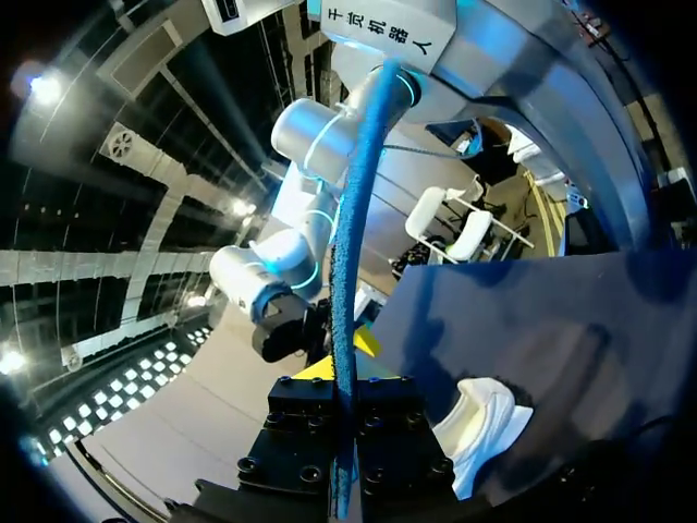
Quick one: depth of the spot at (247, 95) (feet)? 13.5 ft
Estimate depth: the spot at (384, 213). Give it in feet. 7.3 ft
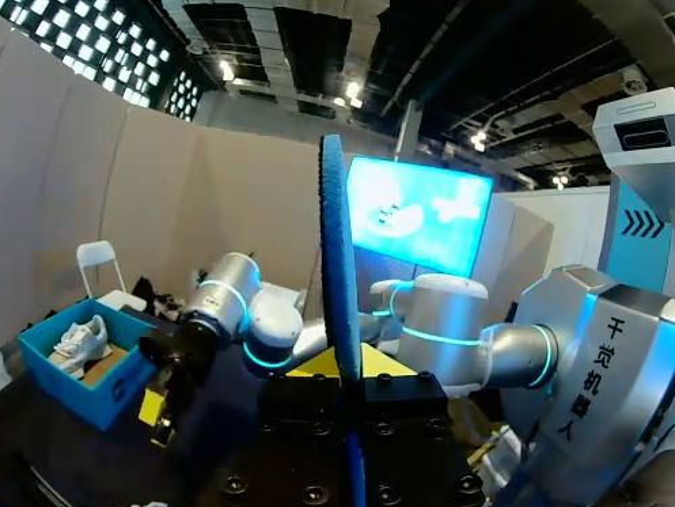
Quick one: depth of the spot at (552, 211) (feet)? 8.3 ft
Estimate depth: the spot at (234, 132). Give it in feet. 7.9 ft
